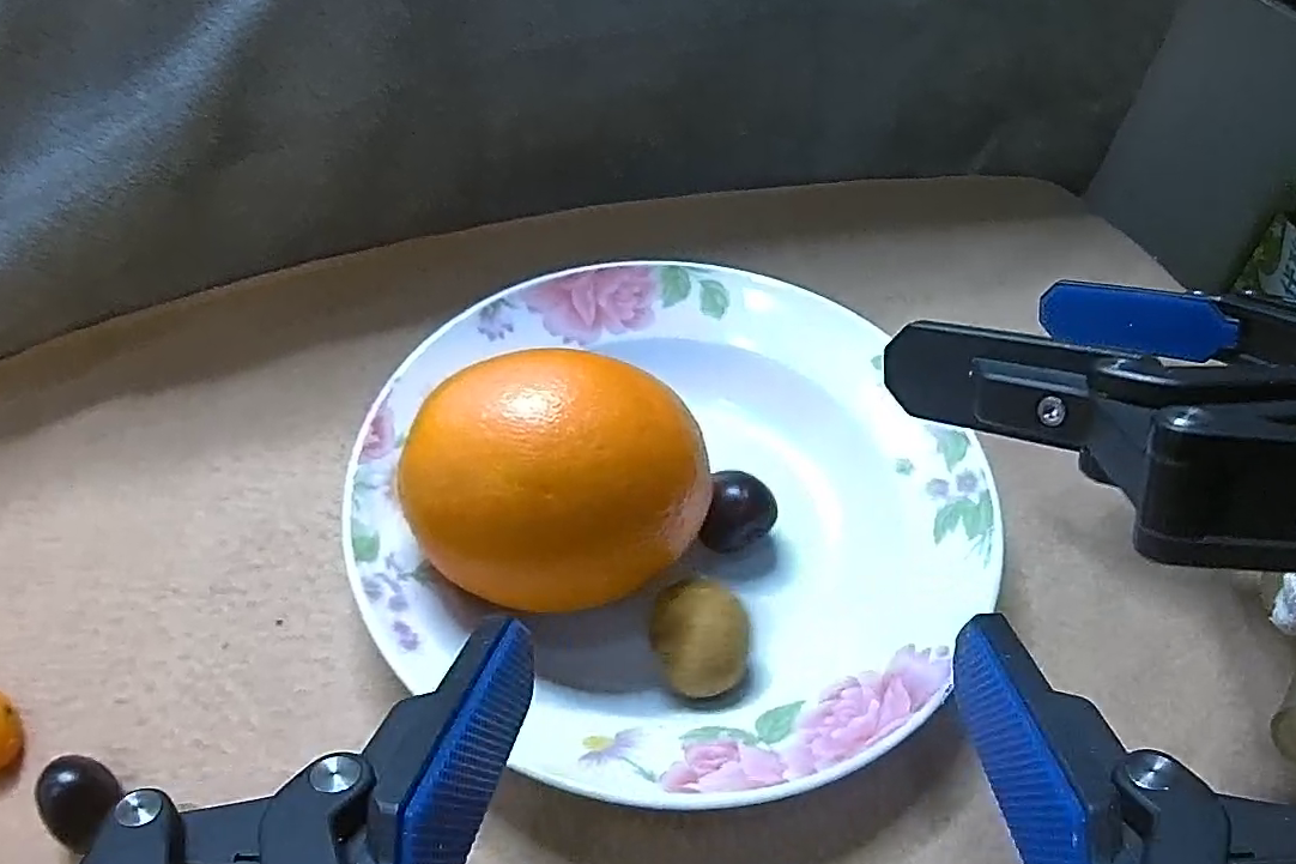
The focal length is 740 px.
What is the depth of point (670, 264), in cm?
25.1
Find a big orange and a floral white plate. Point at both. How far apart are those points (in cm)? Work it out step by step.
Big orange: at (555, 476), depth ≈ 15.1 cm
Floral white plate: at (880, 557), depth ≈ 20.4 cm
Offset across the image ≈ 8.3 cm
Depth offset = 20.4 − 15.1 = 5.3 cm
Straight-line distance = √(offset across the image² + depth offset²) = √(8.3² + 5.3²) = 9.8 cm
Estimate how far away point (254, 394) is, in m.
0.217
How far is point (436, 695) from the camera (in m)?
0.089
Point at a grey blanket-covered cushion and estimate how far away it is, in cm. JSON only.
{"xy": [322, 11], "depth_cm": 17.3}
